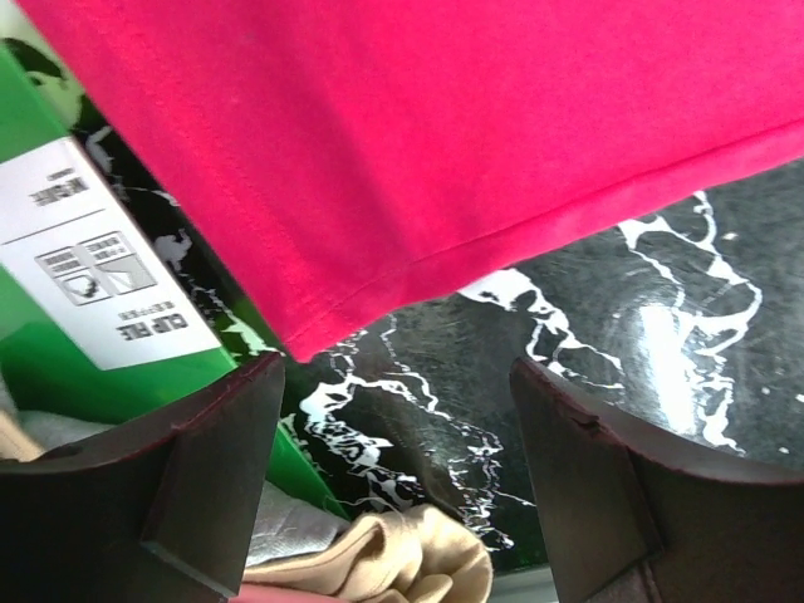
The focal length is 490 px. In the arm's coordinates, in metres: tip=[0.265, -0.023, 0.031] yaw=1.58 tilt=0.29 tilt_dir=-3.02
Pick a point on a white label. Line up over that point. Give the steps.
White label: pixel (77, 251)
Where the gripper would land: (400, 326)
Offset right in the image ≈ -0.095 m
Offset up in the image ≈ 0.033 m
Image right, in the arm's axes = (cos(yaw), sin(yaw)) = (cos(1.58), sin(1.58)) = (-0.009, 1.000)
Image up, in the arm's axes = (-sin(yaw), cos(yaw)) = (-1.000, -0.009)
Move = offset right × image right + offset up × image up = -0.095 × (-0.009, 1.000) + 0.033 × (-1.000, -0.009) = (-0.032, -0.095) m
Target = tip + move = (0.265, -0.023) + (-0.032, -0.095) = (0.233, -0.118) m
Length of the move = √((-0.032)² + (-0.095)²) = 0.100 m
Lined up before the move (within 0.02 m)? 0.100 ≥ 0.02, so no
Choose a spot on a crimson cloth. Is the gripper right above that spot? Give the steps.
Crimson cloth: pixel (367, 156)
Where the gripper would land: (400, 326)
Offset right in the image ≈ -0.009 m
Offset up in the image ≈ 0.059 m
Image right, in the arm's axes = (cos(yaw), sin(yaw)) = (cos(1.58), sin(1.58)) = (-0.009, 1.000)
Image up, in the arm's axes = (-sin(yaw), cos(yaw)) = (-1.000, -0.009)
Move = offset right × image right + offset up × image up = -0.009 × (-0.009, 1.000) + 0.059 × (-1.000, -0.009) = (-0.059, -0.010) m
Target = tip + move = (0.265, -0.023) + (-0.059, -0.010) = (0.206, -0.033) m
Length of the move = √((-0.059)² + (-0.010)²) = 0.060 m
Lined up (within 0.02 m)? 0.060 ≥ 0.02, so no
